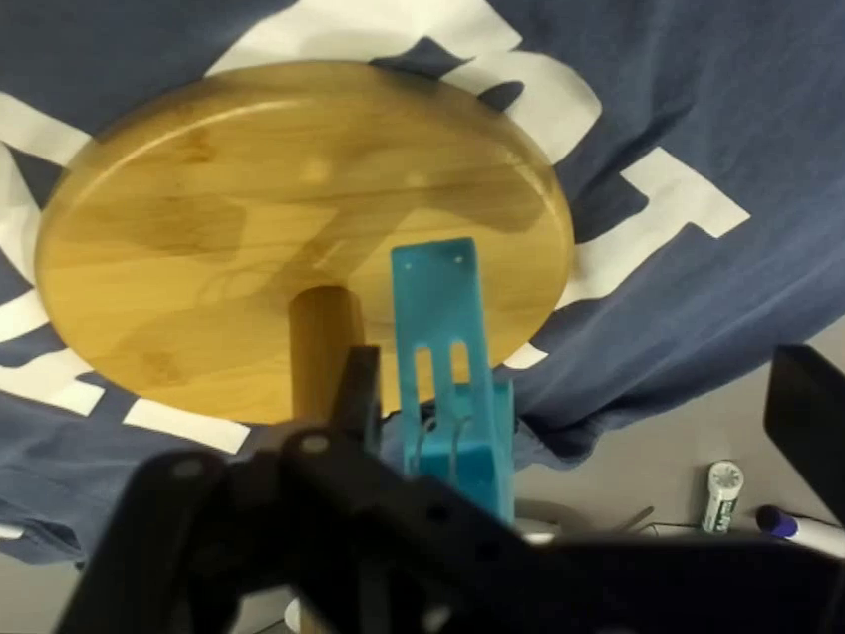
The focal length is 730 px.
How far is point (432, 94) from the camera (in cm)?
18.3
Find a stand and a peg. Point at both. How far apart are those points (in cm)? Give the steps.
Stand: at (279, 196), depth ≈ 19.2 cm
Peg: at (326, 353), depth ≈ 21.0 cm
Difference in the image plane ≈ 4.4 cm
Depth difference = 21.0 - 19.2 = 1.8 cm
Straight-line distance = sqrt(difference in the image plane^2 + depth difference^2) = sqrt(4.4^2 + 1.8^2) = 4.8 cm
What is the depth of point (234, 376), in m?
0.254
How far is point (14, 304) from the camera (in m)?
0.227
